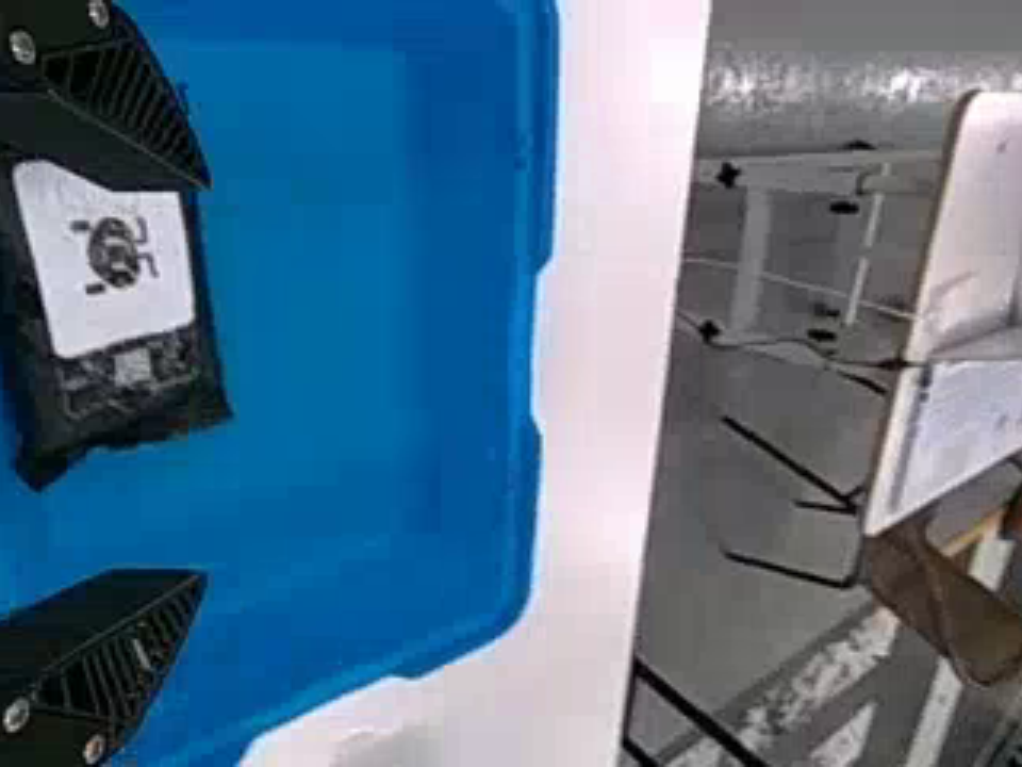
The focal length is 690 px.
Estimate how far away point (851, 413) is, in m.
2.418
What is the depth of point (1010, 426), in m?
1.170
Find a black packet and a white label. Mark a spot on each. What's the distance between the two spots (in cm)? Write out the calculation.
Black packet: at (126, 391), depth ≈ 25.8 cm
White label: at (106, 234), depth ≈ 23.9 cm
Offset across the image ≈ 5.5 cm
Depth offset = 25.8 - 23.9 = 1.9 cm
Straight-line distance = √(offset across the image² + depth offset²) = √(5.5² + 1.9²) = 5.8 cm
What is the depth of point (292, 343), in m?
0.332
